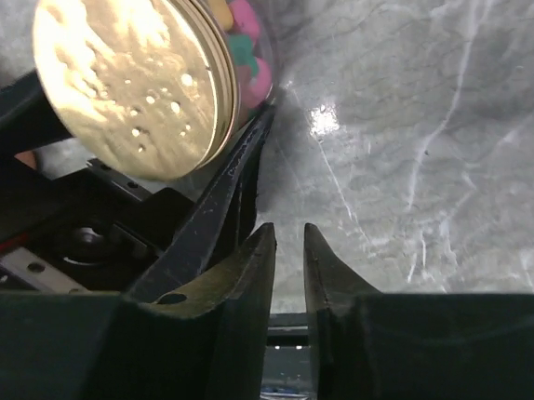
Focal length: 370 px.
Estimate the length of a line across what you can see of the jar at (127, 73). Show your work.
True size ≈ 10.0 cm
Endpoints: (37, 73), (273, 73)
Apparent size = 273 - 37 = 236 px
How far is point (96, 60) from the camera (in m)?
0.139
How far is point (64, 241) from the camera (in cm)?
17.0
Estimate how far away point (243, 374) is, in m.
0.073
